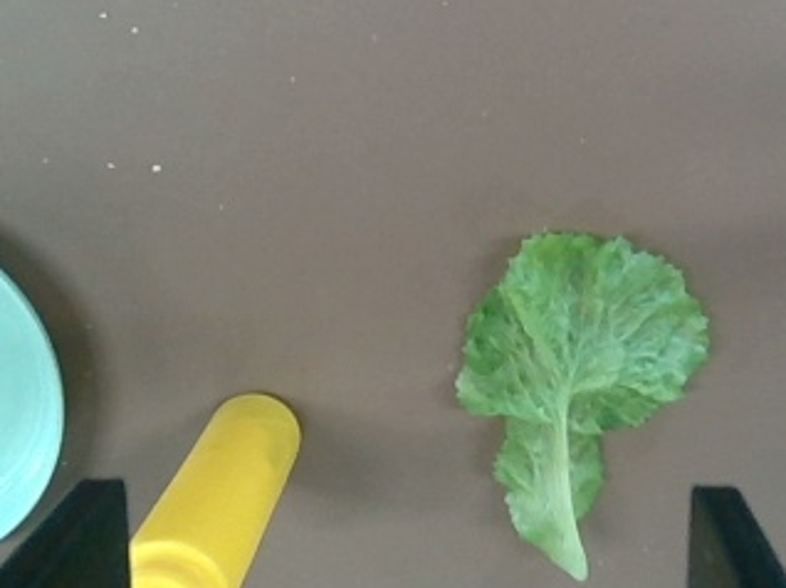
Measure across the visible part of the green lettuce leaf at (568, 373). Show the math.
Real size ≈ 13.8 cm
Edge pixels: (505, 487), (636, 250)
Apparent size = √((636 - 505)² + (487 - 250)²) = 271 px
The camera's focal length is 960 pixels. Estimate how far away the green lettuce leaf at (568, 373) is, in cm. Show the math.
Distance = focal length · real size / apparent size = 960 · 13.8 / 271 = 48.9 cm
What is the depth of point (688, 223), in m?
0.467
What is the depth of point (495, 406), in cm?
47.7
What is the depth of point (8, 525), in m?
0.483
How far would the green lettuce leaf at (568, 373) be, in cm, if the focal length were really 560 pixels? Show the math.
Distance = focal length · real size / apparent size = 560 · 13.8 / 271 = 28.5 cm
